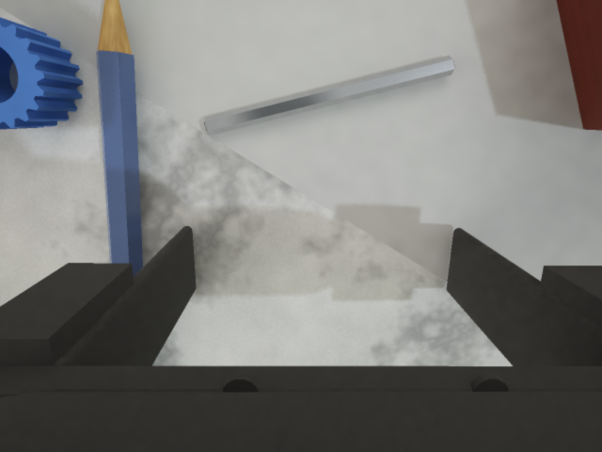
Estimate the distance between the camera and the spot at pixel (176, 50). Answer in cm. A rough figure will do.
12 cm.
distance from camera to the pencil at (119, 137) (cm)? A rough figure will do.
11 cm.
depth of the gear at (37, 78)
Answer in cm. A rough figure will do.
10 cm.
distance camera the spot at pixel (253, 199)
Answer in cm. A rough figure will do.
13 cm.
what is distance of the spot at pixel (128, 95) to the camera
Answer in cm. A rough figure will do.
11 cm.
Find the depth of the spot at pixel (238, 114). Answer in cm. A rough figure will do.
12 cm.
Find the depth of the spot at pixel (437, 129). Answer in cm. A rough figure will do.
12 cm.
